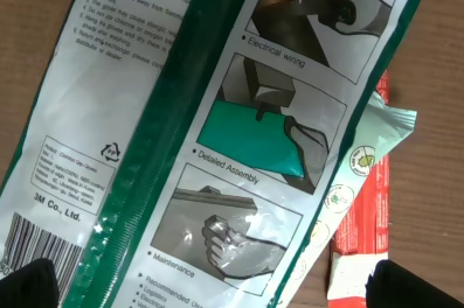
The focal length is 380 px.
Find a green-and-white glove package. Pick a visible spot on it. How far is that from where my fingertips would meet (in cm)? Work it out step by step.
Where the fingertips would meet: pixel (206, 281), depth ≈ 9.5 cm
Green-and-white glove package: pixel (219, 147), depth ≈ 14.9 cm
Forward = object depth − fingertip depth = 14.9 − 9.5 = 5.4 cm
Right of the fingertips ≈ 0.5 cm
Down from the fingertips ≈ -3.4 cm
Distance = √(forward² + right² + down²) = √(5.4² + 0.5² + (-3.4)²) = 6.4 cm
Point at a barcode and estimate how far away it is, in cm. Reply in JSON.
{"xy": [43, 246], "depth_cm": 16.4}
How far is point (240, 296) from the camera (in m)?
0.155
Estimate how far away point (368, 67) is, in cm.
15.0
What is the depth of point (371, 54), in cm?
14.9
